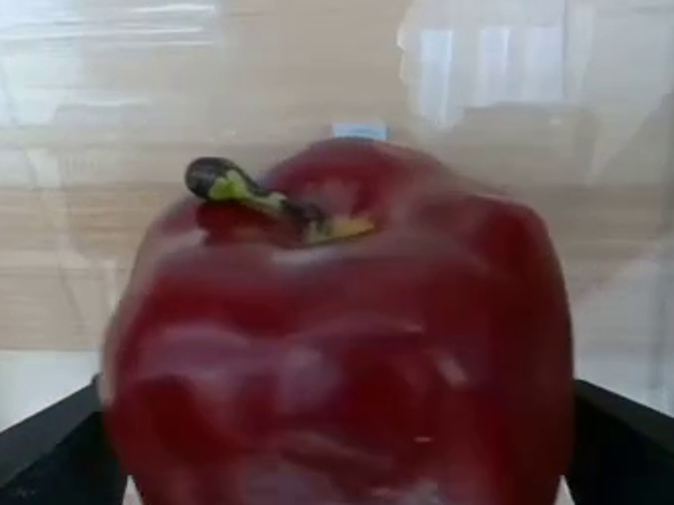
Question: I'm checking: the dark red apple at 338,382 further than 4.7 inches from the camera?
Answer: No.

